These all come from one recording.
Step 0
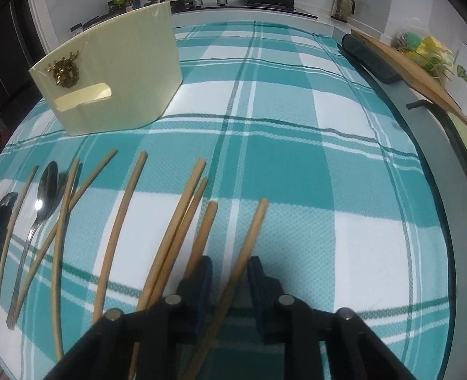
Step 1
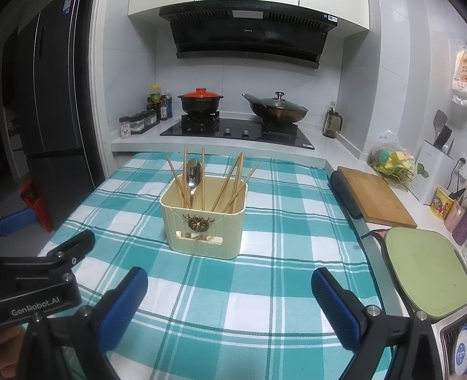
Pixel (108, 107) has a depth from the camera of 77 cm.
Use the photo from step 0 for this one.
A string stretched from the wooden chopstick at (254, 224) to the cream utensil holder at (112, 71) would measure 18 cm.
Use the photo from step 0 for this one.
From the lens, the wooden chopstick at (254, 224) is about 13 cm away.
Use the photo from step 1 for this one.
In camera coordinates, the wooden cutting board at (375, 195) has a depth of 51 cm.
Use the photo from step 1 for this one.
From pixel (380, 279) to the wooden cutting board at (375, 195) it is 29 cm.
